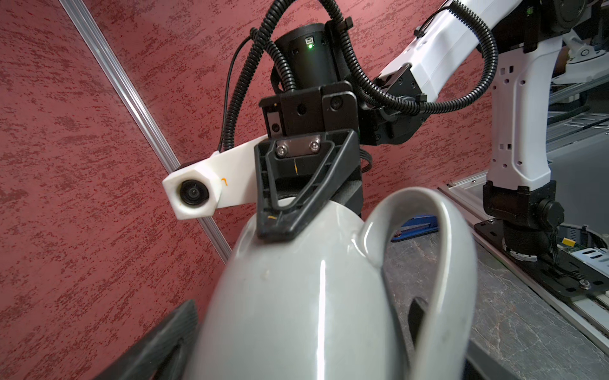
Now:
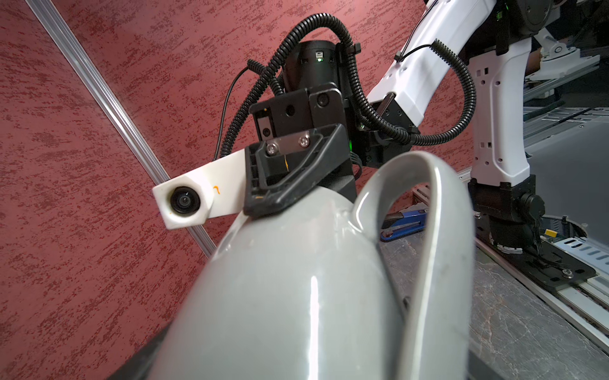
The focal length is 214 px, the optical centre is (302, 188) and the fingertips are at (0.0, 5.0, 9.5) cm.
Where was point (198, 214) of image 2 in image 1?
[206, 207]
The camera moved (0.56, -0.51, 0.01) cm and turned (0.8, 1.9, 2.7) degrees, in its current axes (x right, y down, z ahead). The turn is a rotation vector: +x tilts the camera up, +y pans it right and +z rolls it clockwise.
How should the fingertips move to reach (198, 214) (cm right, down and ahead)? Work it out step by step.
In image 1: (206, 207)
Lens distortion: small
With the camera's turn undone = (206, 207) rotated by (-0.8, -1.9, -2.7) degrees = (198, 215)
Parallax in y = 215 - 214 = 1 px, too small to triangulate
Estimated depth: about 15.6 cm
Right of the camera = (x - centre x) * depth / focal length = (198 - 302) * 15.6 / 214 = -7.6 cm
Down from the camera = (y - centre y) * depth / focal length = (214 - 188) * 15.6 / 214 = 1.9 cm
From the fingertips = (right, down, depth) - fingertips = (-7.6, 1.9, 15.6) - (0.0, 5.0, 9.5) = (-7.6, -3.1, 6.1) cm
Between the fingers? no
